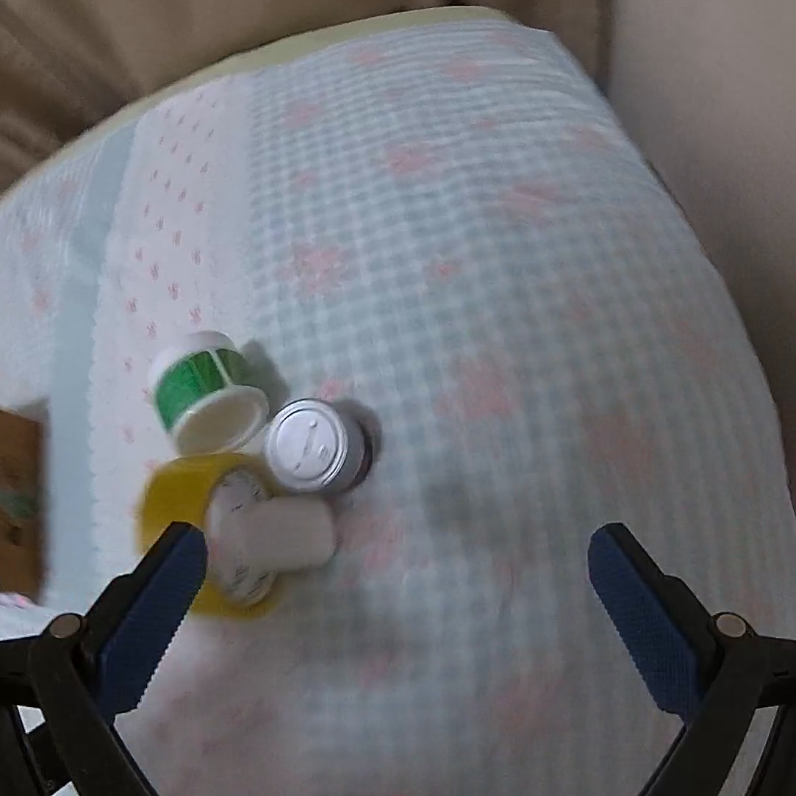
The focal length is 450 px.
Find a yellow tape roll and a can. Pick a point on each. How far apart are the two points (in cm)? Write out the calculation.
Yellow tape roll: at (174, 508), depth ≈ 19.0 cm
Can: at (314, 445), depth ≈ 24.0 cm
Offset across the image ≈ 6.6 cm
Depth offset = 24.0 - 19.0 = 5.0 cm
Total distance = sqrt(offset across the image^2 + depth offset^2) = sqrt(6.6^2 + 5.0^2) = 8.3 cm
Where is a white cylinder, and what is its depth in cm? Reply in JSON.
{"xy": [284, 537], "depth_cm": 23.0}
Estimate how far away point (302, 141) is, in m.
0.38
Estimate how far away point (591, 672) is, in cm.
19.7
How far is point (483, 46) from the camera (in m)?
0.39
